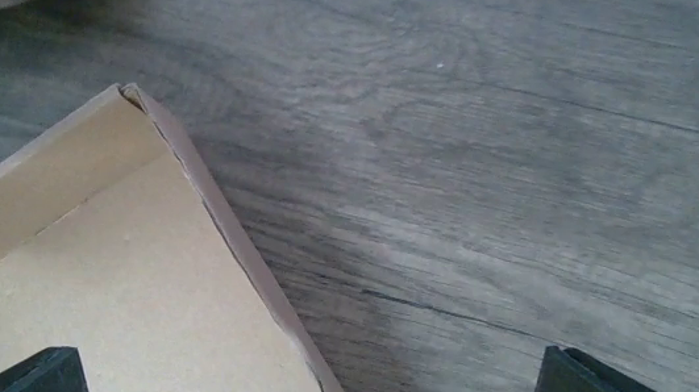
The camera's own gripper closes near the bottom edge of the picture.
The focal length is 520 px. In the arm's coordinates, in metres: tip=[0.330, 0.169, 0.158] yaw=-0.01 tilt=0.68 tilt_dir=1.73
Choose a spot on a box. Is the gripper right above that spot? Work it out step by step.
Box: at (102, 245)
Spot straight below the gripper: (351, 340)
Offset right in the picture ≈ -0.125 m
Offset up in the picture ≈ 0.045 m
Picture right, in the arm's axes = (cos(yaw), sin(yaw)) = (cos(-0.01), sin(-0.01)) = (1.000, -0.010)
Picture up, in the arm's axes = (-sin(yaw), cos(yaw)) = (0.010, 1.000)
Move = offset right × picture right + offset up × picture up = -0.125 × (1.000, -0.010) + 0.045 × (0.010, 1.000) = (-0.125, 0.046) m
New position = tip + move = (0.330, 0.169) + (-0.125, 0.046) = (0.205, 0.215) m
Distance to move = √((-0.125)² + 0.046²) = 0.133 m
Lined up (within 0.02 m)? 0.133 ≥ 0.02, so no
